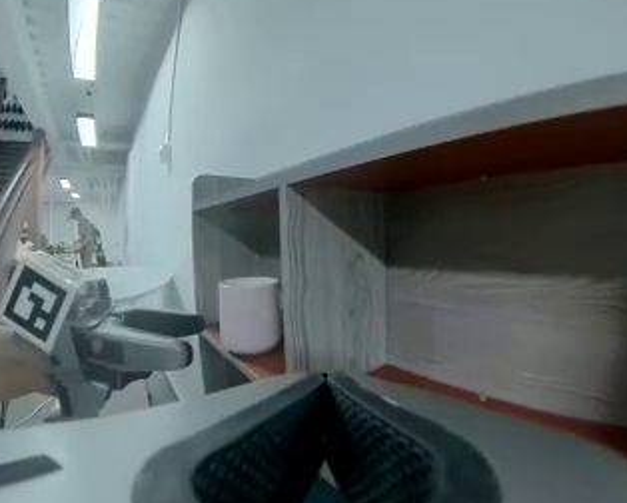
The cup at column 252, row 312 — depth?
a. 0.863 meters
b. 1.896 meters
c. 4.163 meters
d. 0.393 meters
d.
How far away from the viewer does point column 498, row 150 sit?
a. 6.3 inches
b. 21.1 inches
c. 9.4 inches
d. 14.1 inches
a.
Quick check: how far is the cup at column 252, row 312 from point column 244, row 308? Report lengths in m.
0.012 meters.
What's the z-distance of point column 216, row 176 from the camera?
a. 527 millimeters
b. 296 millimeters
a.
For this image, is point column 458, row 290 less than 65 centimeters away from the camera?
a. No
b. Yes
b.
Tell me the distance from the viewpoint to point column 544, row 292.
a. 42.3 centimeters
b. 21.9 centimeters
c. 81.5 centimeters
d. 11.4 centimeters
b.
